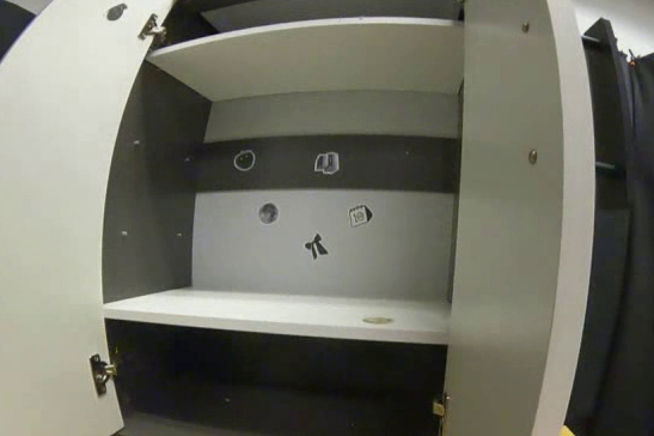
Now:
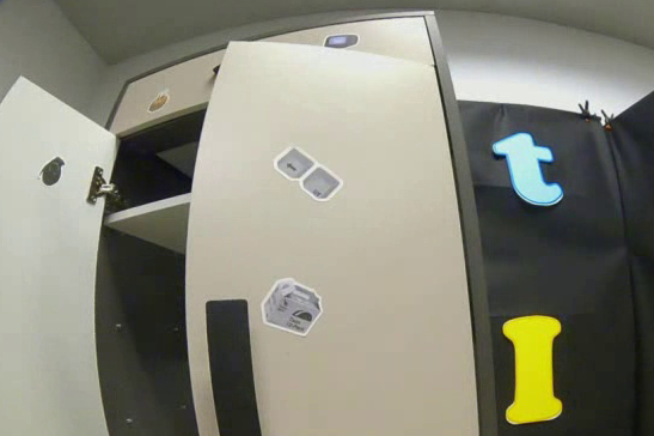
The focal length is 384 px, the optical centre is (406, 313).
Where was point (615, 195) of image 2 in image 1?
[629, 121]
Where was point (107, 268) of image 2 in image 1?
[139, 92]
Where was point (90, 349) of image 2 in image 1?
[108, 157]
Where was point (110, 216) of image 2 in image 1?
[153, 51]
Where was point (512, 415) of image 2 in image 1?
hidden
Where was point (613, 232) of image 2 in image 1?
[621, 152]
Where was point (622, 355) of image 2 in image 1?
[610, 267]
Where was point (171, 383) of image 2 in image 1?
[174, 212]
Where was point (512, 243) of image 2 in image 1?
hidden
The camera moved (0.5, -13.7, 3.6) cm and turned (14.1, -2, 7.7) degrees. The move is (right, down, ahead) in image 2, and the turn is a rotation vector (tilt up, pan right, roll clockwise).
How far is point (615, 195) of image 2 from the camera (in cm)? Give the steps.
In image 1: (629, 121)
Lens distortion: too large to triangulate
Depth ≈ 113.2 cm
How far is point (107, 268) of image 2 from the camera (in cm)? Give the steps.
In image 1: (139, 92)
Lens distortion: too large to triangulate
Depth ≈ 41.8 cm
